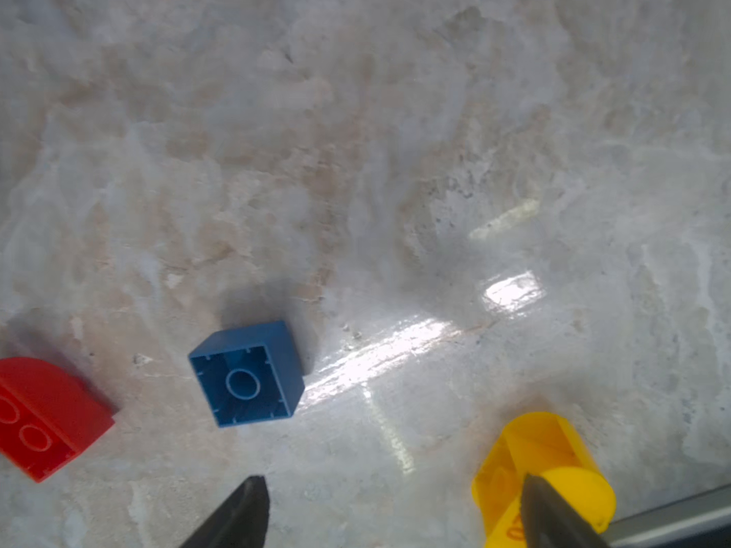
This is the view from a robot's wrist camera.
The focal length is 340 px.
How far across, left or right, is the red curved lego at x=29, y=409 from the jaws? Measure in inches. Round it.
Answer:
left by 6 in
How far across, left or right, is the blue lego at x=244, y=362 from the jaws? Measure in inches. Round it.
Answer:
left by 2 in
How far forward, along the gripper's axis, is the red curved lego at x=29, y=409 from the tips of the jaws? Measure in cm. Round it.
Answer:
5 cm
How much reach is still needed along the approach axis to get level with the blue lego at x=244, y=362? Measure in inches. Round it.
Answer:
2 in
